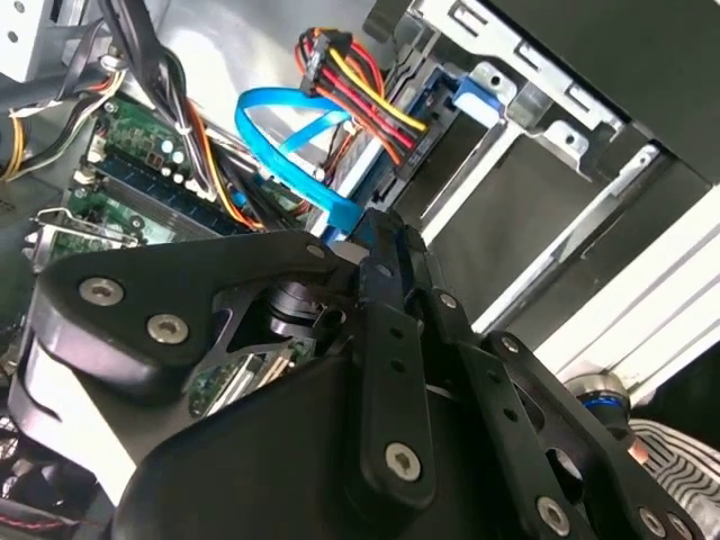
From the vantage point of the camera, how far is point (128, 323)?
6.8cm

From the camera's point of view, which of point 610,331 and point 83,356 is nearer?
point 83,356

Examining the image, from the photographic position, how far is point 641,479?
88 millimetres

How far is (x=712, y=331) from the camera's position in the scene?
401mm

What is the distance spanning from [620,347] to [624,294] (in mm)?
60

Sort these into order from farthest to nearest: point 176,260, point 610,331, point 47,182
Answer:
point 610,331, point 47,182, point 176,260

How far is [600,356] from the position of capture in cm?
41.7

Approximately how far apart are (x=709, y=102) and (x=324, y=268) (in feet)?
0.44

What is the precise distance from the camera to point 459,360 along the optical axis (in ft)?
0.32

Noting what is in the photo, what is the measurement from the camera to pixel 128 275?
0.249 ft

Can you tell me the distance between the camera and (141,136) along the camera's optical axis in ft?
1.00

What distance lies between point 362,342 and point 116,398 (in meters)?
0.04

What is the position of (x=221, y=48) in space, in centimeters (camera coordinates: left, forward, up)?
(9.1, 29.3, 14.5)

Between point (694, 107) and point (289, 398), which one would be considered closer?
point (289, 398)

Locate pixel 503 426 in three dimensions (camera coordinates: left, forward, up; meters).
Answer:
(-0.026, 0.079, -0.028)

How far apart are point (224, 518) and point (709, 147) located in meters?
0.18

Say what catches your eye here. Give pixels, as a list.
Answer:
- light blue flat cable [295,141]

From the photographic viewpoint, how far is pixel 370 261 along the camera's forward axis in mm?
120
